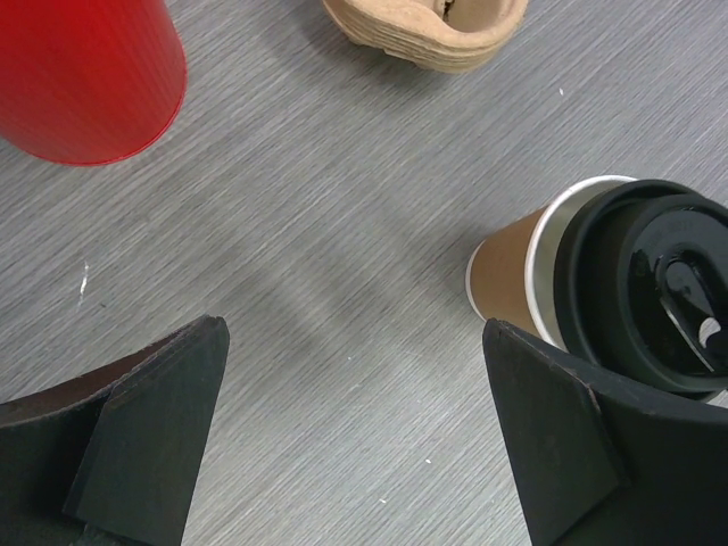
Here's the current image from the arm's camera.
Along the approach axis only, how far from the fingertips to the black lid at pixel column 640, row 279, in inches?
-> 0.7 inches
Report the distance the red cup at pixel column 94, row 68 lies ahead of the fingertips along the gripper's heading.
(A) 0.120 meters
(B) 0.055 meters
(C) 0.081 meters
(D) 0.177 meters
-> C
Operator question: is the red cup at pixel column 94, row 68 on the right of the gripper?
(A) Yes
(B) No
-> B
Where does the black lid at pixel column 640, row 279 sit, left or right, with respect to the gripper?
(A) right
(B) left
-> A
